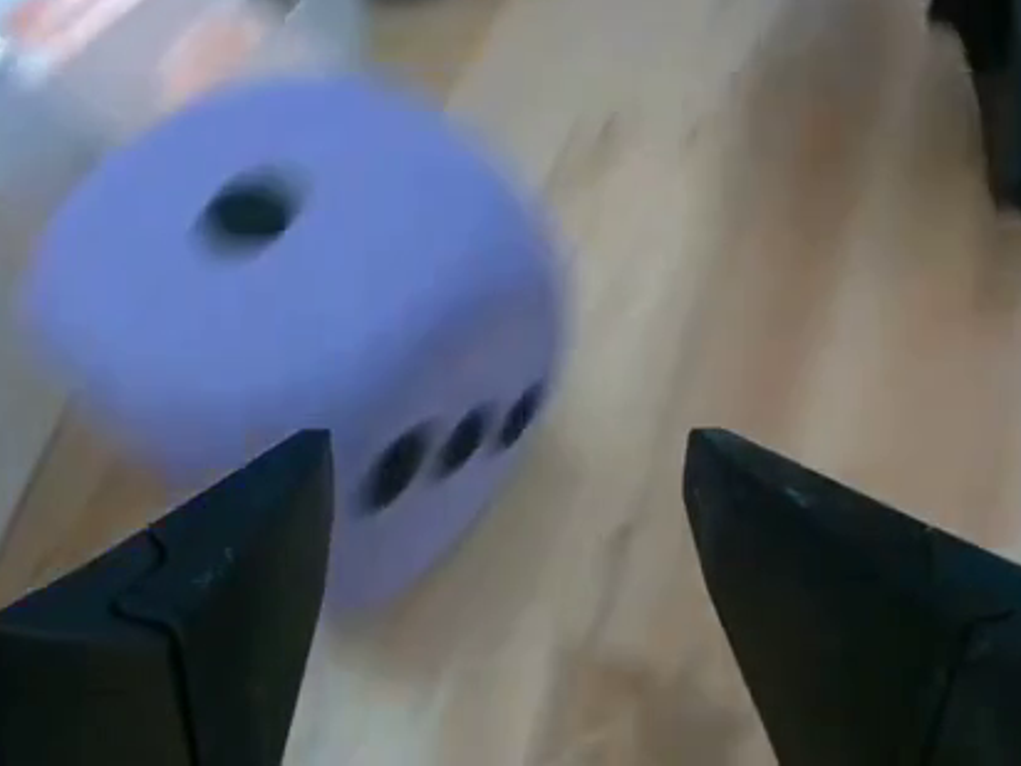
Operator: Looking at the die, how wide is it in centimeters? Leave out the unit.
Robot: 10.5
